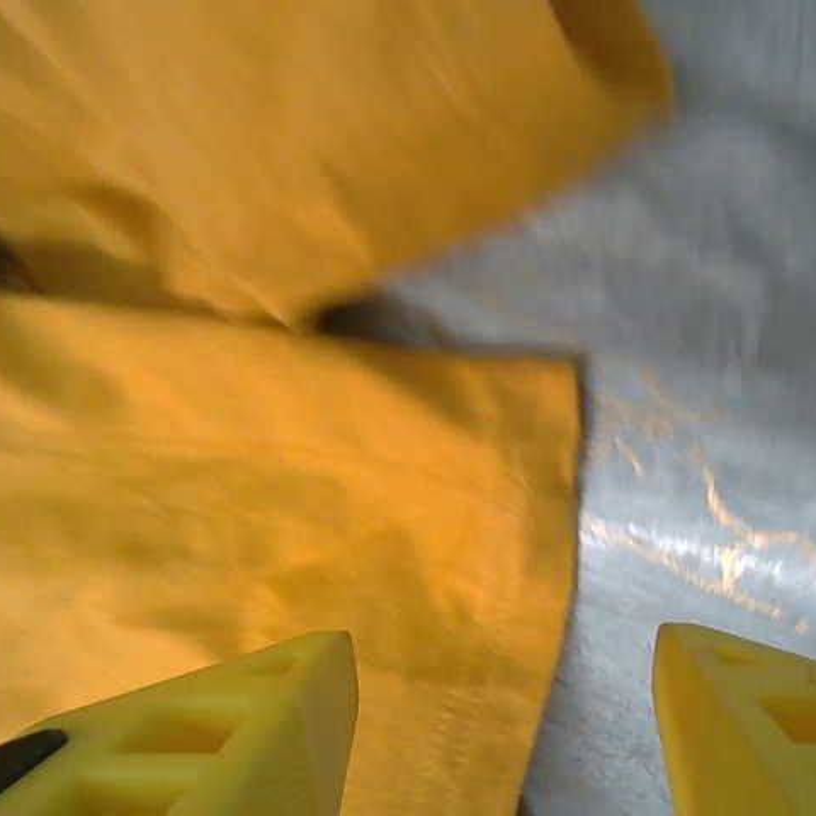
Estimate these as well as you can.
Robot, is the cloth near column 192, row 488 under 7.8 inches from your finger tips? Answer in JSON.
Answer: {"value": true}
